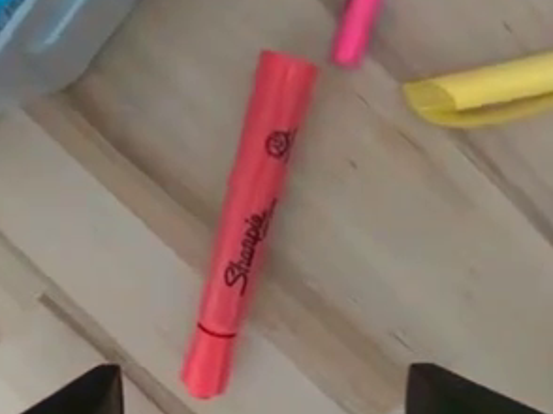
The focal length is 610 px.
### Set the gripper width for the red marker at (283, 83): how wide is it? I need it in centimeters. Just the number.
1.6

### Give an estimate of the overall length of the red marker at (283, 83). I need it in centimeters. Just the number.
11.8

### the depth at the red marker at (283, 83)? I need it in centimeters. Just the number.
17.9

